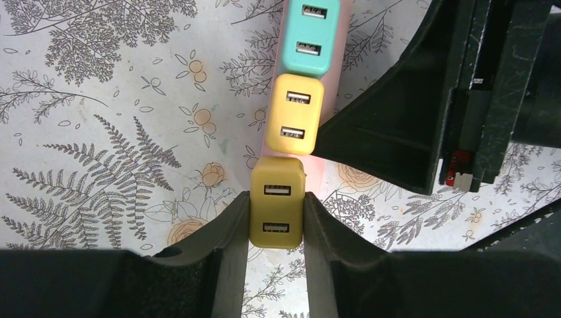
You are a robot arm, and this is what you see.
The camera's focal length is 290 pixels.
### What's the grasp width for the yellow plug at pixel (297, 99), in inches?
1.0 inches

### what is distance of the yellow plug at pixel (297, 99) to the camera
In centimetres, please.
14.6 centimetres

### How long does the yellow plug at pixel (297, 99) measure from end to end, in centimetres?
4.0 centimetres

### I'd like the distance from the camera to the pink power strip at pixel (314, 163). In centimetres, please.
19.3 centimetres

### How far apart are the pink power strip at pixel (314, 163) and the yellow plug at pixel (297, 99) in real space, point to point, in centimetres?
5.9 centimetres

